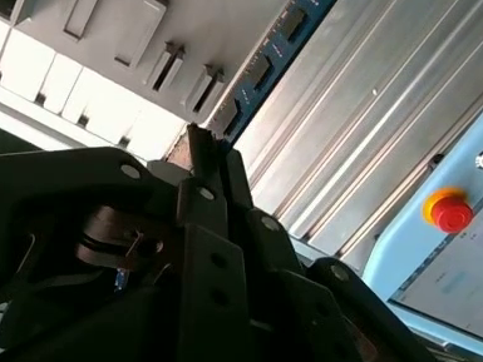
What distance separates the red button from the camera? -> 15.5 in
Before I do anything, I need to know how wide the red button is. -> 1.1 in
